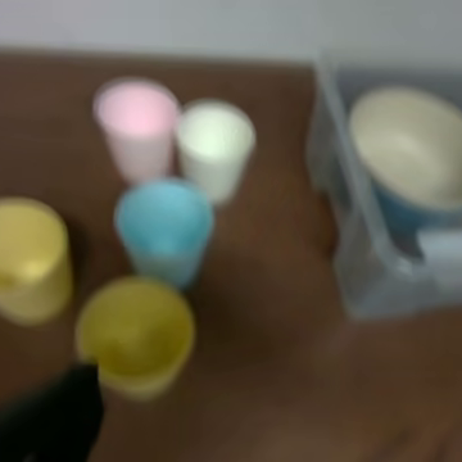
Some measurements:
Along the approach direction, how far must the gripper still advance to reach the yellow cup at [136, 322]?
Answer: 20.6 cm
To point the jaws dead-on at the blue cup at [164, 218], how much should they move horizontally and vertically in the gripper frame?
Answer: 11.5 cm left, 8.5 cm down
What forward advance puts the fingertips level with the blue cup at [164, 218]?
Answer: 27.6 cm
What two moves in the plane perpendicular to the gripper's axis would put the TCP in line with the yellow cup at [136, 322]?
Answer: 12.8 cm left, 14.9 cm down
